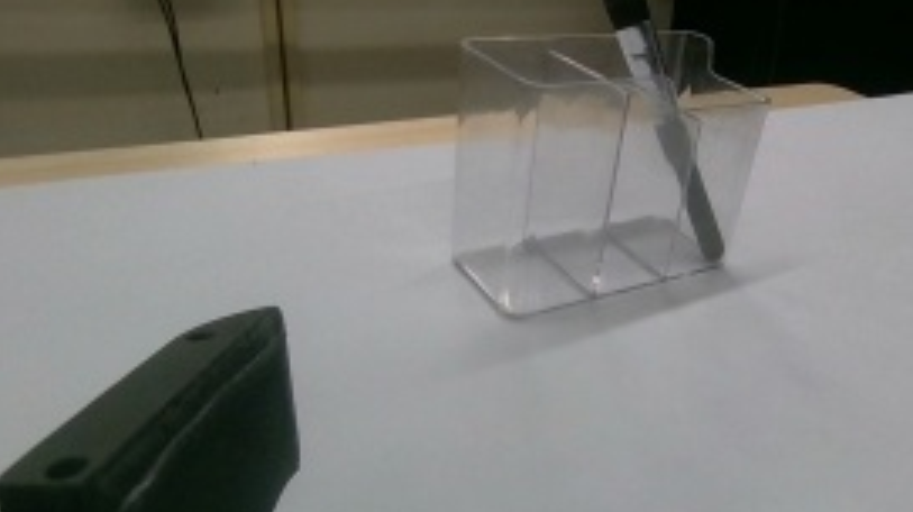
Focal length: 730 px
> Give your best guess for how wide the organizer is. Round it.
Roughly 5in
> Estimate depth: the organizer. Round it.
Roughly 11in
